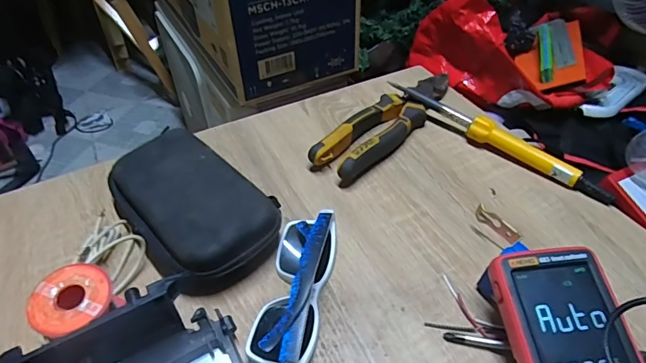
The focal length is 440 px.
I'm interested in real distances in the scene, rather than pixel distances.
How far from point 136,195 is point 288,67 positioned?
532 mm

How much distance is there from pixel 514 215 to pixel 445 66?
0.636 meters

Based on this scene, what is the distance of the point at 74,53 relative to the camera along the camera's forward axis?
2.004 metres

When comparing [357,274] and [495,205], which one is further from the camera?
[495,205]

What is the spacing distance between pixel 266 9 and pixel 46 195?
47.5cm

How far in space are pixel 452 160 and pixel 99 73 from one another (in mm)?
2071

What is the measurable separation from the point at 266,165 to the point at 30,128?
5.472ft

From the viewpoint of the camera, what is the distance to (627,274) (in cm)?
36.8

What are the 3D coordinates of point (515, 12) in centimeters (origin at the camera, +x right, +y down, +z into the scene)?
(50.2, -44.0, 114.4)

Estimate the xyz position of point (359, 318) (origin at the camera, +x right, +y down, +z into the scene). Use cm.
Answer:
(2.9, 10.8, 34.5)

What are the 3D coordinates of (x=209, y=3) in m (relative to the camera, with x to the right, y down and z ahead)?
(-0.204, -0.318, 0.786)

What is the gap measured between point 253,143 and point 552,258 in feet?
1.055

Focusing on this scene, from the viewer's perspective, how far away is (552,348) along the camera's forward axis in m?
0.284

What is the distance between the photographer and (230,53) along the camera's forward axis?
789 mm

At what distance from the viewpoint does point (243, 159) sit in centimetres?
48.2

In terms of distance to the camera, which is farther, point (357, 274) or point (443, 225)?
point (443, 225)

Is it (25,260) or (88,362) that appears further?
(25,260)

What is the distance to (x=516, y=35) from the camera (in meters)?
1.027

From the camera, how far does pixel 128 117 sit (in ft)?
5.703

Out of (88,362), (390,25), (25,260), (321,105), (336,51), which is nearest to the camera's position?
(88,362)

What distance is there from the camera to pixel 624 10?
2.786 ft

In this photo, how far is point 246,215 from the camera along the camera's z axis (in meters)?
0.361

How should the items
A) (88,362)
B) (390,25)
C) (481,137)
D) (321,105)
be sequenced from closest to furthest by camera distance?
(88,362) → (481,137) → (321,105) → (390,25)
